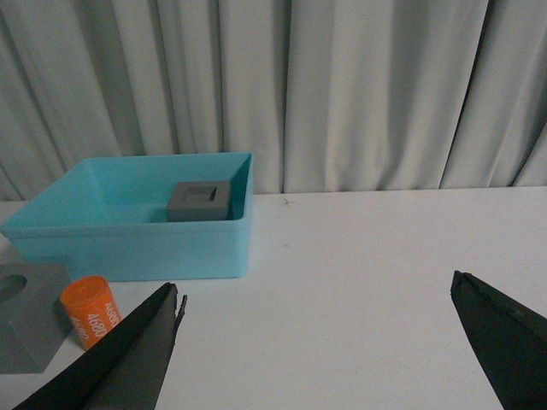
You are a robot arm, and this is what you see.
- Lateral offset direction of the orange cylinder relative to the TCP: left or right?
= left
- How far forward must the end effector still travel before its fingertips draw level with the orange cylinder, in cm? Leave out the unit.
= 17.4
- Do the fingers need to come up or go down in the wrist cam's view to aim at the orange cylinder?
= down
